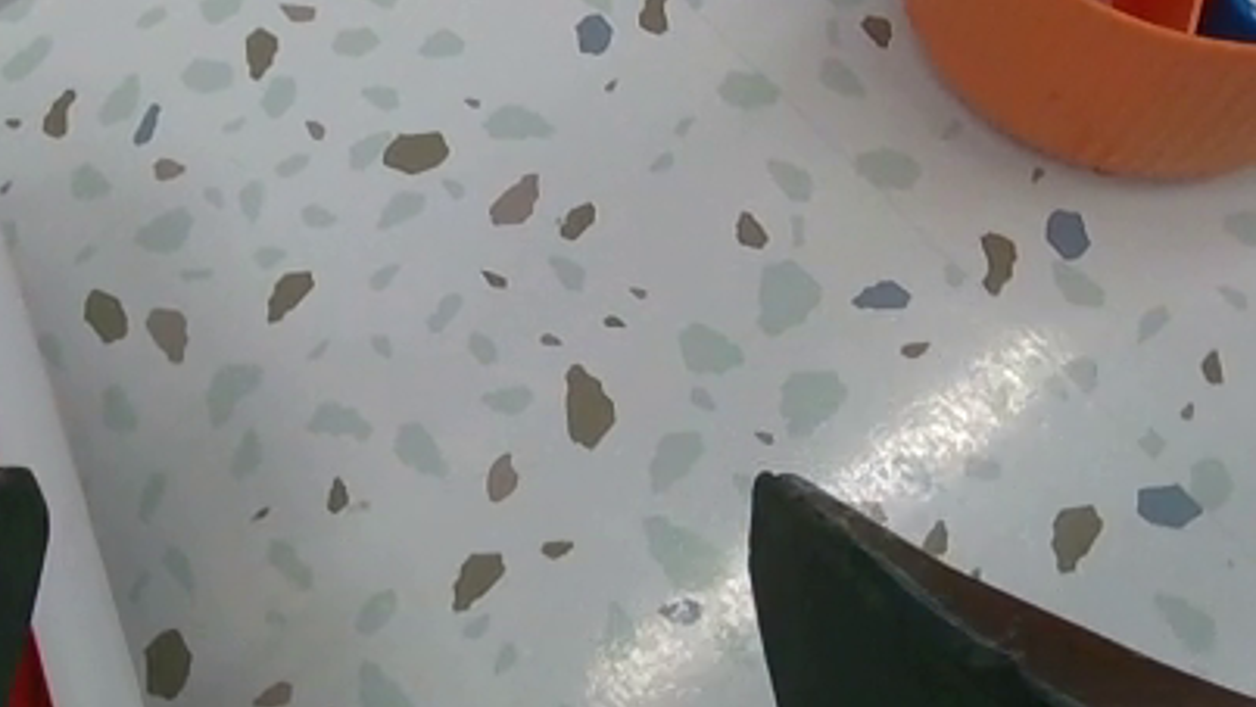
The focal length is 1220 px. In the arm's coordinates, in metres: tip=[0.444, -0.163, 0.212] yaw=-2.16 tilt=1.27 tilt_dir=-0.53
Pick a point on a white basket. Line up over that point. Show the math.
White basket: at (88, 627)
Spot straight below the gripper: (554, 690)
Error right in the picture ≈ -0.085 m
Error up in the picture ≈ 0.002 m
Picture right, in the arm's axes = (cos(yaw), sin(yaw)) = (cos(-2.16), sin(-2.16)) = (-0.556, -0.831)
Picture up, in the arm's axes = (-sin(yaw), cos(yaw)) = (0.831, -0.556)
Move = error right · picture right + error up · picture up = -0.085 · (-0.556, -0.831) + 0.002 · (0.831, -0.556) = (0.049, 0.070) m
Target = tip + move = (0.444, -0.163) + (0.049, 0.070) = (0.493, -0.093) m
Distance to move = √(0.049² + 0.070²) = 0.085 m
Lined up already (within 0.02 m)? 0.085 ≥ 0.02, so no
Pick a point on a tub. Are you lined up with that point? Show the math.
Tub: at (101, 699)
Spot straight below the gripper: (554, 690)
Error right in the picture ≈ -0.080 m
Error up in the picture ≈ -0.011 m
Picture right, in the arm's axes = (cos(yaw), sin(yaw)) = (cos(-2.16), sin(-2.16)) = (-0.556, -0.831)
Picture up, in the arm's axes = (-sin(yaw), cos(yaw)) = (0.831, -0.556)
Move = error right · picture right + error up · picture up = -0.080 · (-0.556, -0.831) + (-0.011) · (0.831, -0.556) = (0.035, 0.073) m
Target = tip + move = (0.444, -0.163) + (0.035, 0.073) = (0.479, -0.090) m
Distance to move = √(0.035² + 0.073²) = 0.081 m
Lined up (within 0.02 m)? 0.081 ≥ 0.02, so no
